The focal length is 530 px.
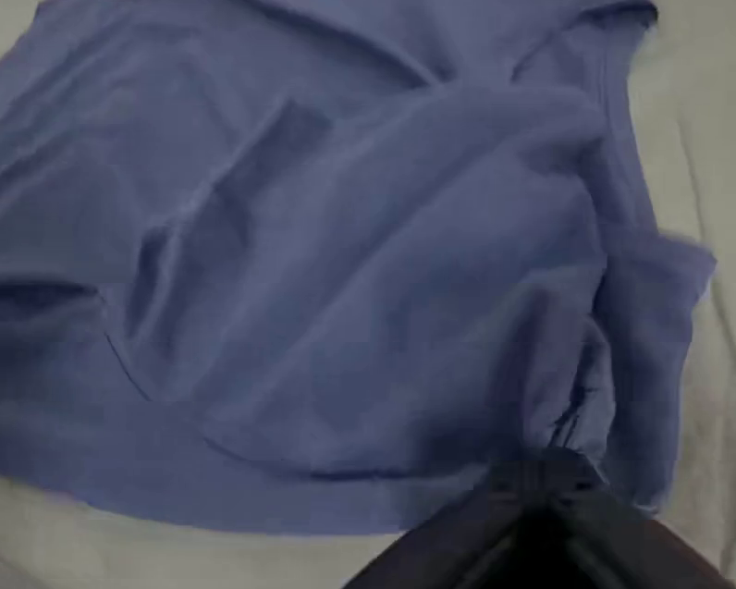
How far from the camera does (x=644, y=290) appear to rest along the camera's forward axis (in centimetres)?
16.5

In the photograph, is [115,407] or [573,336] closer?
[573,336]

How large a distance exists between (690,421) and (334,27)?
10.90 inches

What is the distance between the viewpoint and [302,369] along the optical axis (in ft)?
0.592

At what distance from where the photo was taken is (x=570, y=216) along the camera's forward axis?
0.172 m

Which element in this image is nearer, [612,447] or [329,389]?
[612,447]

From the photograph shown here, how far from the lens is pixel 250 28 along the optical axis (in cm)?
32.4

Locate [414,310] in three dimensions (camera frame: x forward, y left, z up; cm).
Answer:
(17.4, -1.5, -0.5)

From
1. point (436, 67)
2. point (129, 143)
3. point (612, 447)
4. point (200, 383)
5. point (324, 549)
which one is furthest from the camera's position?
point (129, 143)

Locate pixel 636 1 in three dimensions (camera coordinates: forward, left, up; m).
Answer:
(0.239, -0.145, 0.169)

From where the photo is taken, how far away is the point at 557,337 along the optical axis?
0.152 m

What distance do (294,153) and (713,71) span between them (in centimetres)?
21.9

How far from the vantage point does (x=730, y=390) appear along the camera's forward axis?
0.496ft

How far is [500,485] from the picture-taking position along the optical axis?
0.091 meters

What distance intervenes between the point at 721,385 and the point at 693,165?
10.4 cm

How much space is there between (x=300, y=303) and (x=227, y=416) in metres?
0.049

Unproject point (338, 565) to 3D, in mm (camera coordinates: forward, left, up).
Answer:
(169, 15, -92)

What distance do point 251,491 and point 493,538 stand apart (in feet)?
0.406

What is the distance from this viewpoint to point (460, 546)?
7.6 centimetres

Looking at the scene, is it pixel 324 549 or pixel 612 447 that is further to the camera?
pixel 324 549

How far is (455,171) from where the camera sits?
0.191m

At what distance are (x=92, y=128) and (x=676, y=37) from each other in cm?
36.3

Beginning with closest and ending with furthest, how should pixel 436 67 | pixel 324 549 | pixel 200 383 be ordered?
pixel 324 549
pixel 200 383
pixel 436 67
